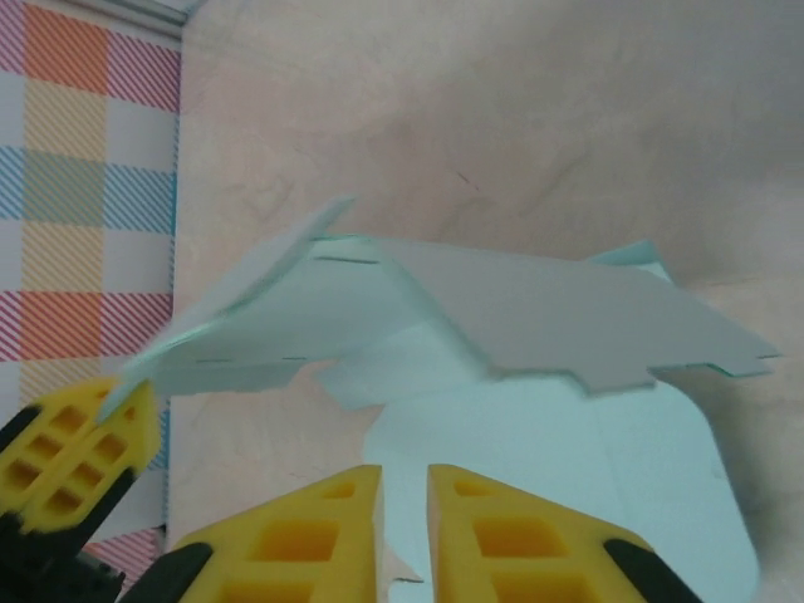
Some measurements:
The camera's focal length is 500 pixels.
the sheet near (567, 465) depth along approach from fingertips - 91mm
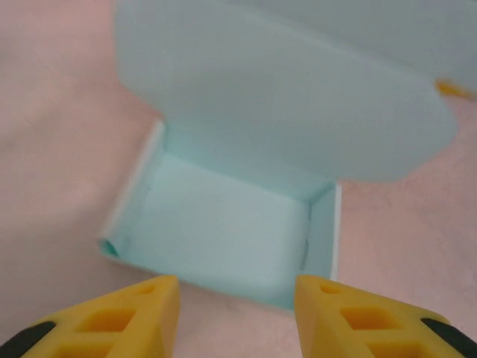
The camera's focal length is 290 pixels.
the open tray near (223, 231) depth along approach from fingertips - 125mm
